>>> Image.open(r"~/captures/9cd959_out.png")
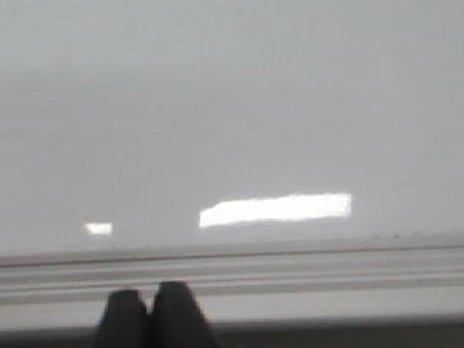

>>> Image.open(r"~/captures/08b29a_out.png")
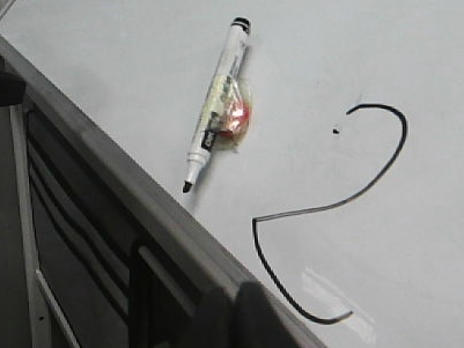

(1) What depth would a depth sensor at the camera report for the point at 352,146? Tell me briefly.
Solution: Roughly 32.7 cm.
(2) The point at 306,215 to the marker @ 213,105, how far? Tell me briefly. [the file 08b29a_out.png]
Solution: That's roughly 10.6 cm.
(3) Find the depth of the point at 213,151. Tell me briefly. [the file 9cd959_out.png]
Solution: Somewhere near 19.5 cm.
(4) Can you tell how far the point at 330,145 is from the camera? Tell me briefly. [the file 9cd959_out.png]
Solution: I'd estimate 20.0 cm.
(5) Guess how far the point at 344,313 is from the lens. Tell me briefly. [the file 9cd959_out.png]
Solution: Depth: 19.7 cm.
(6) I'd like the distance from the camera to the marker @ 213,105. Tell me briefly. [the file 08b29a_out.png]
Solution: That's 38.2 cm.
